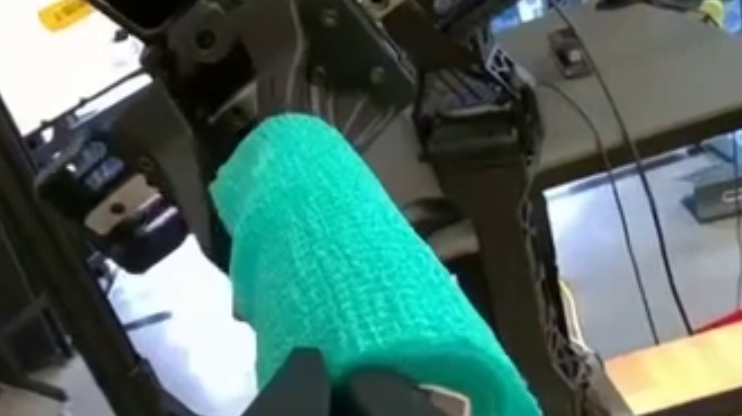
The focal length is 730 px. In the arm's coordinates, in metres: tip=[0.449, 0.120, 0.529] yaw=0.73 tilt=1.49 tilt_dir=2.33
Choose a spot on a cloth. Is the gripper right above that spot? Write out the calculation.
Cloth: pixel (347, 288)
Where the gripper would land: (337, 379)
Offset right in the image ≈ 0.005 m
Offset up in the image ≈ 0.007 m
Image right, in the arm's axes = (cos(yaw), sin(yaw)) = (cos(0.73), sin(0.73)) = (0.745, 0.667)
Image up, in the arm's axes = (-sin(yaw), cos(yaw)) = (-0.667, 0.745)
Move = offset right · image right + offset up · image up = 0.005 · (0.745, 0.667) + 0.007 · (-0.667, 0.745) = (-0.001, 0.009) m
Target = tip + move = (0.449, 0.120) + (-0.001, 0.009) = (0.448, 0.129) m
Distance to move = √((-0.001)² + 0.009²) = 0.009 m
Lined up (within 0.02 m)? 0.009 < 0.02, so yes
